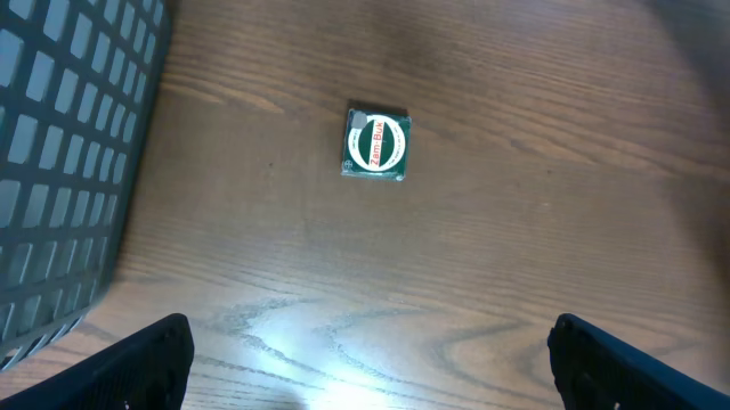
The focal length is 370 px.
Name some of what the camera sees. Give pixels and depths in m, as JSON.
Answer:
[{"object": "green box", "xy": [376, 145], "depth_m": 0.362}]

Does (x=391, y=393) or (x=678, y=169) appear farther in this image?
(x=678, y=169)

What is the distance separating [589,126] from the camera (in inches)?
16.16

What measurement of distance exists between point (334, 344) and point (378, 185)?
0.17 meters

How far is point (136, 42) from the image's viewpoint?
0.29 metres

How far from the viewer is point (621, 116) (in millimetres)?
415

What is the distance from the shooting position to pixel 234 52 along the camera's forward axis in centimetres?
37.8

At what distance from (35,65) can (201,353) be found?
0.27 m

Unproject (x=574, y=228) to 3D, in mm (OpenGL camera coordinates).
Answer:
(224, -24, -401)

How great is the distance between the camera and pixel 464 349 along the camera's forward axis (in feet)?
1.25

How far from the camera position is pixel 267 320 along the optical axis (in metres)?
0.36

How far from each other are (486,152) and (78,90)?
1.158ft

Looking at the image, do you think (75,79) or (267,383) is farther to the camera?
(267,383)

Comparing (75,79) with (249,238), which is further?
(249,238)

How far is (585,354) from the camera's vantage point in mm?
80

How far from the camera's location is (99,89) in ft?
0.85

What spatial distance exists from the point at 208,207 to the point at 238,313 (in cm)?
10.9

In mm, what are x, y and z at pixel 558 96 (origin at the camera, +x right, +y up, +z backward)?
(211, 123, -409)
